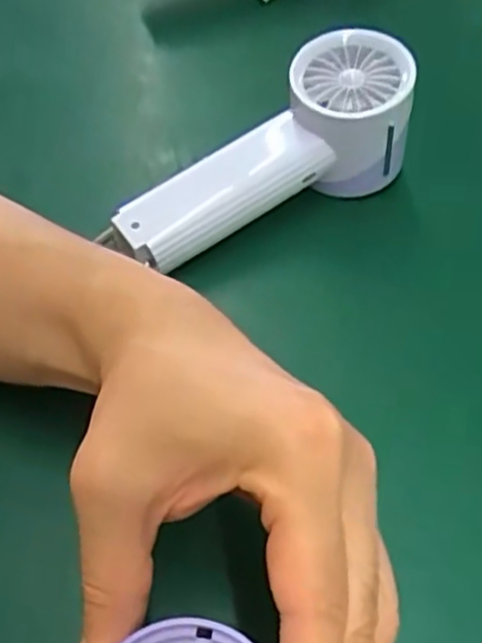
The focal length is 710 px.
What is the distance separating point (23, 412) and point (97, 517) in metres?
0.130

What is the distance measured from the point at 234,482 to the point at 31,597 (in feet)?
0.503

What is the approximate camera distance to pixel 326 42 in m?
0.386

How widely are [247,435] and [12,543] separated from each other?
0.164 m

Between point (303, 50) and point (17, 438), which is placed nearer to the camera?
point (17, 438)

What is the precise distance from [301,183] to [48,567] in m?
0.229

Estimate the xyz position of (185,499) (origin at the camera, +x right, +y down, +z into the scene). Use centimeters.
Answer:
(-1.7, 5.4, 21.2)

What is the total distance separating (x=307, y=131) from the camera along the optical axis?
0.381m

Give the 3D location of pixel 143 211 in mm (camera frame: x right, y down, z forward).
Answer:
(-48, -54, 361)

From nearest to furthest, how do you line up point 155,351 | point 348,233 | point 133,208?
point 155,351, point 133,208, point 348,233

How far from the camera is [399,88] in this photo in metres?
0.369

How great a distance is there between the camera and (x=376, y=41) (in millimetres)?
379

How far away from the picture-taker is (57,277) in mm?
265

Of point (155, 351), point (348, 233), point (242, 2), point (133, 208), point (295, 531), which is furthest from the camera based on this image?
point (242, 2)

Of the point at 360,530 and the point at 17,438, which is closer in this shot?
the point at 360,530

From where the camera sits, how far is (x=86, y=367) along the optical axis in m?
0.266

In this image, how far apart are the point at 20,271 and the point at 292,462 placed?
135 mm

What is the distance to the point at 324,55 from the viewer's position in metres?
0.383

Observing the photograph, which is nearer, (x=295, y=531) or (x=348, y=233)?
(x=295, y=531)

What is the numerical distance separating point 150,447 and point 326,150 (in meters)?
0.221

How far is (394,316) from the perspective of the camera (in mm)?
422

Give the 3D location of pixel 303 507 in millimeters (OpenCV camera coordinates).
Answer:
(17, 51, 193)

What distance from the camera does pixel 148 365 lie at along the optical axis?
22.5 cm
